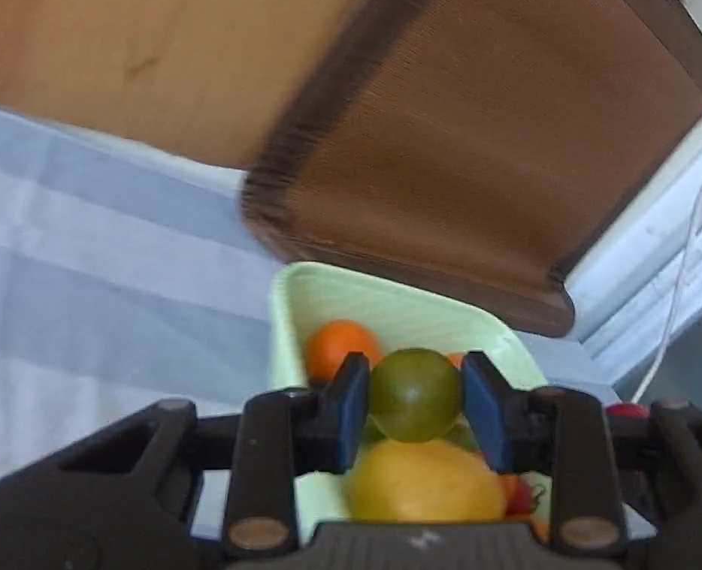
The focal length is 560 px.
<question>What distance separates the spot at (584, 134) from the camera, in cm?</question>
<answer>The spot at (584, 134) sits about 44cm away.</answer>
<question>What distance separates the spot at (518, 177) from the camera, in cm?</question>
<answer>The spot at (518, 177) sits about 46cm away.</answer>
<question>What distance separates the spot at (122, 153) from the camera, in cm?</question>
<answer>The spot at (122, 153) sits about 35cm away.</answer>
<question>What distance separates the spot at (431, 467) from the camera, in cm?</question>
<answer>The spot at (431, 467) sits about 21cm away.</answer>
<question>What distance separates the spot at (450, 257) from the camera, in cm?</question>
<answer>The spot at (450, 257) sits about 49cm away.</answer>
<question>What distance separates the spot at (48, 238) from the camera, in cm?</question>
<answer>The spot at (48, 238) sits about 26cm away.</answer>
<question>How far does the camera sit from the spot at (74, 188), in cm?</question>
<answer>Depth: 30cm.</answer>
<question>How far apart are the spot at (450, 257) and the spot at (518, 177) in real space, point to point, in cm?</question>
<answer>approx 9cm</answer>
